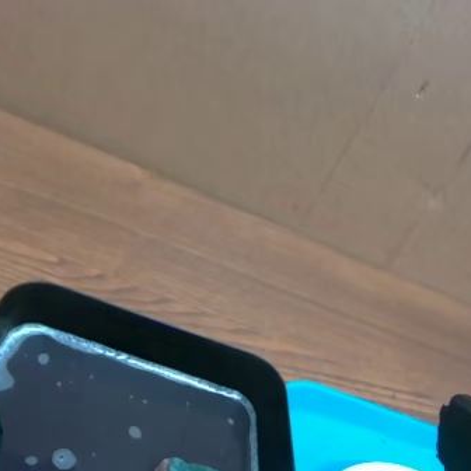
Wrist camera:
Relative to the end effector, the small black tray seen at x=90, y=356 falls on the left.
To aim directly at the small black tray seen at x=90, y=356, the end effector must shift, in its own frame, down.
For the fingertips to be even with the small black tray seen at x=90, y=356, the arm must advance 6.6 in.
